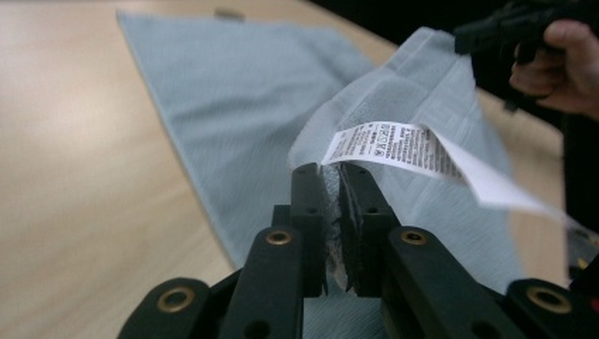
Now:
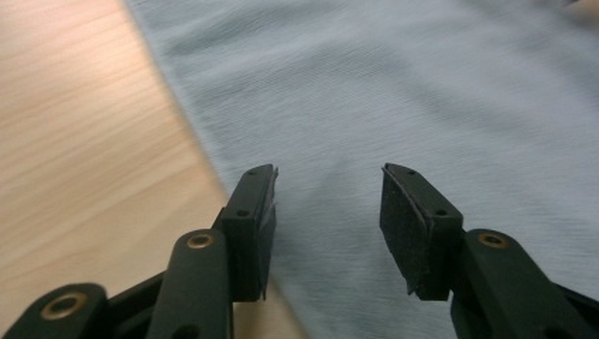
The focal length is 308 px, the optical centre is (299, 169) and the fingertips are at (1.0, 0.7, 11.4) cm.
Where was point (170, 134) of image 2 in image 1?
[171, 170]
